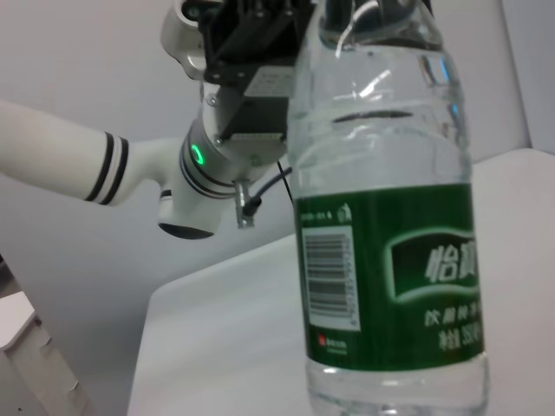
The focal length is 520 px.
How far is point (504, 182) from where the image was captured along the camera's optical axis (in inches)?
27.53

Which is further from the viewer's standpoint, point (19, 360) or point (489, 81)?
point (19, 360)

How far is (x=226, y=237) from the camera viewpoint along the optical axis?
2.538 ft

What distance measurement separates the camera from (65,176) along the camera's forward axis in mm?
376

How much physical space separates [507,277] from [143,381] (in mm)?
378

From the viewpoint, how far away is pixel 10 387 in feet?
4.42

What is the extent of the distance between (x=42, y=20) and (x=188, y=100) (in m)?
0.19

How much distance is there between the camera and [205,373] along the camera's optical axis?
52.5 centimetres

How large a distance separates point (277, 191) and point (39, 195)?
1.049ft

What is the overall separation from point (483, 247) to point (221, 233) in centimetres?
36.6

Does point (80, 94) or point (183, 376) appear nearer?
point (183, 376)

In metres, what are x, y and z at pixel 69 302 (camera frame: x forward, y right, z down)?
(0.750, -0.302, 0.132)

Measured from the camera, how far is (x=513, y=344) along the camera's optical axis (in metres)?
0.42

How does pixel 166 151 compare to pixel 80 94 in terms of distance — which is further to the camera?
pixel 80 94

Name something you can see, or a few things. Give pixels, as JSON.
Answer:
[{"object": "bottle", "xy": [390, 261]}]

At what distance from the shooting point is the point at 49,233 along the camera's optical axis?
2.340 feet

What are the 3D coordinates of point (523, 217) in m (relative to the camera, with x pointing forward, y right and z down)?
(0.600, 0.272, 0.009)

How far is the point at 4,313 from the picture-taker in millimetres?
1647
